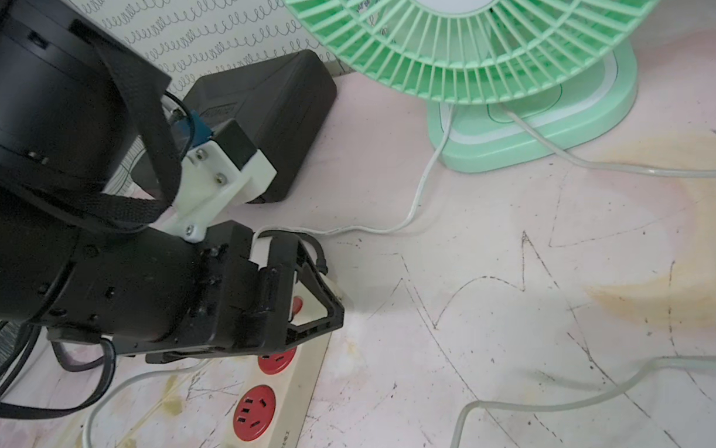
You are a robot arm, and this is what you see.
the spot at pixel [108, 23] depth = 76 cm
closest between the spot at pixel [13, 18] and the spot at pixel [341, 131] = the spot at pixel [13, 18]
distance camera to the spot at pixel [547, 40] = 22 cm
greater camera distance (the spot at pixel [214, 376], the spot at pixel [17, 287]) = the spot at pixel [214, 376]
